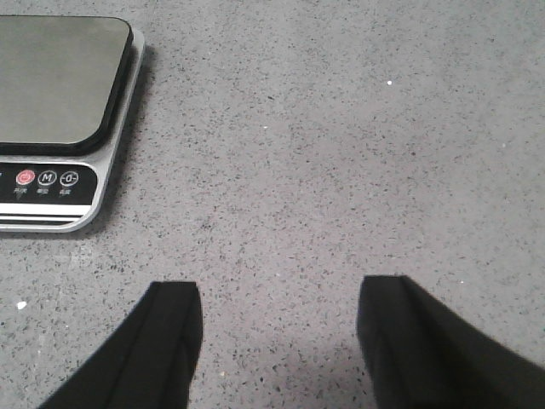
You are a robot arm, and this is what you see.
camera-nearest of point (106, 36) and point (152, 249) = Point (152, 249)
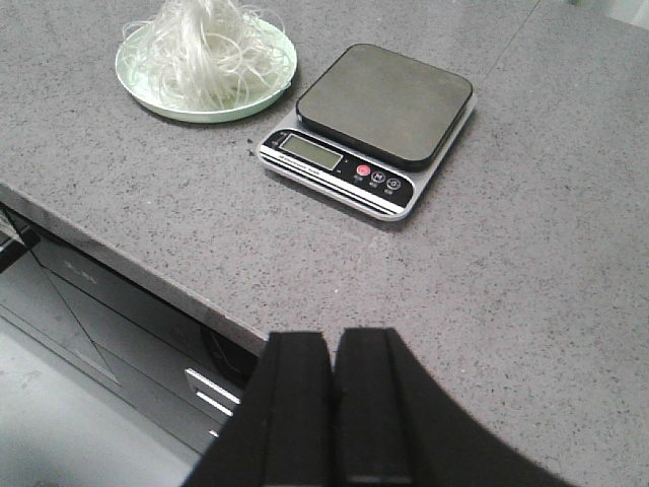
camera-nearest of point (518, 304) and point (48, 56) = Point (518, 304)
